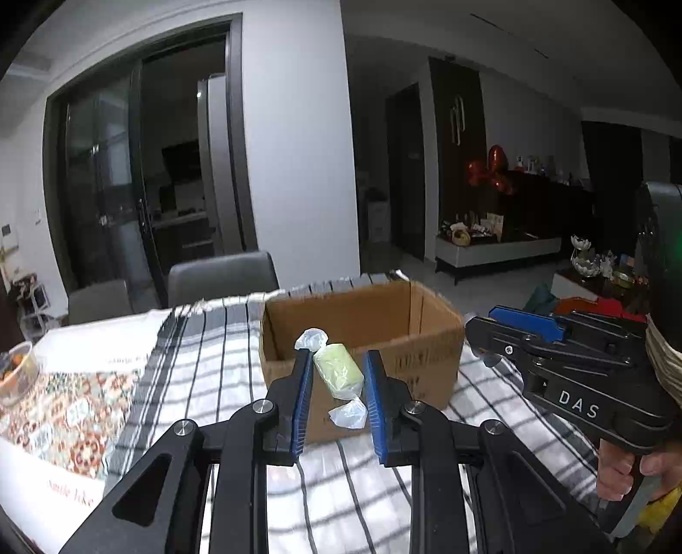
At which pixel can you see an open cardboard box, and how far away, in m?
(363, 324), 0.409 m

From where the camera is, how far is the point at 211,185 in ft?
4.843

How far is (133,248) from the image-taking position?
4.355ft

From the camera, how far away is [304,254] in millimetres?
1537

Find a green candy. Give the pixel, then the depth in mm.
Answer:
(337, 370), 116 mm

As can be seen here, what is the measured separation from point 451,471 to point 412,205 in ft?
10.537

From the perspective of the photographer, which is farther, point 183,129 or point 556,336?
point 183,129

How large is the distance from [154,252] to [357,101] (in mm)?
3299

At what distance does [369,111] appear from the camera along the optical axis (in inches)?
128.63

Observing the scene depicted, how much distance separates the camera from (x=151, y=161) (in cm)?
270.6

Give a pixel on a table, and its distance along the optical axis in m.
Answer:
[237, 342], 0.528 m

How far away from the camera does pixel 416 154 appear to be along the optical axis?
2675 mm

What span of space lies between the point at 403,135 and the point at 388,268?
166.3 centimetres

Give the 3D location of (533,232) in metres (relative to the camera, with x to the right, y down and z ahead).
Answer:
(2.354, -0.570, 2.596)

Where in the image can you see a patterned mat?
(77,419)

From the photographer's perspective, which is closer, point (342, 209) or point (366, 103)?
point (342, 209)

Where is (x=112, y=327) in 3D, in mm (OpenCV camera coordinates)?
(-721, 148, 595)

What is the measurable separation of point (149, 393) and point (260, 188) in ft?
3.934

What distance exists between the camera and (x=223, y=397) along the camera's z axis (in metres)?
0.379

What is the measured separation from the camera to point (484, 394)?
344mm
